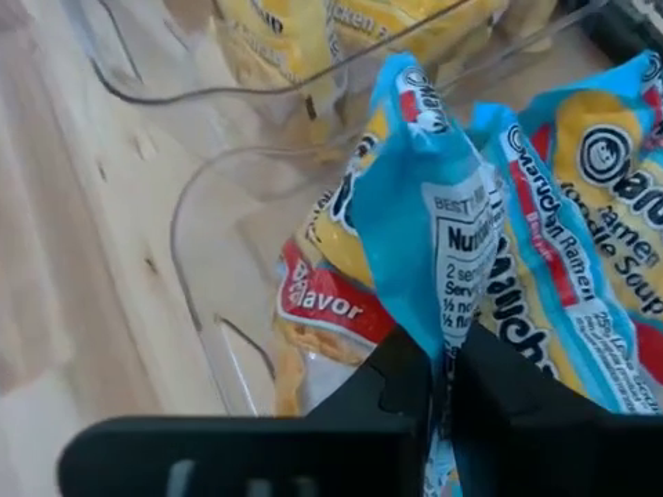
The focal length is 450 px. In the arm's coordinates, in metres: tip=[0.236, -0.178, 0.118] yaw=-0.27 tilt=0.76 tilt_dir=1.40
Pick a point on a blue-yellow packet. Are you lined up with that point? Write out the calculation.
Blue-yellow packet: at (419, 207)
Where the gripper would land if lowered straight down: (431, 326)
Offset right in the image ≈ -0.002 m
Offset up in the image ≈ 0.014 m
Image right, in the arm's axes = (cos(yaw), sin(yaw)) = (cos(-0.27), sin(-0.27)) = (0.964, -0.267)
Image up, in the arm's axes = (-sin(yaw), cos(yaw)) = (0.267, 0.964)
Move = offset right * image right + offset up * image up = -0.002 * (0.964, -0.267) + 0.014 * (0.267, 0.964) = (0.002, 0.014) m
Target = tip + move = (0.236, -0.178) + (0.002, 0.014) = (0.238, -0.164) m
Length of the move = sqrt(0.002^2 + 0.014^2) = 0.014 m
Lined up (within 0.02 m)? 0.014 < 0.02, so yes
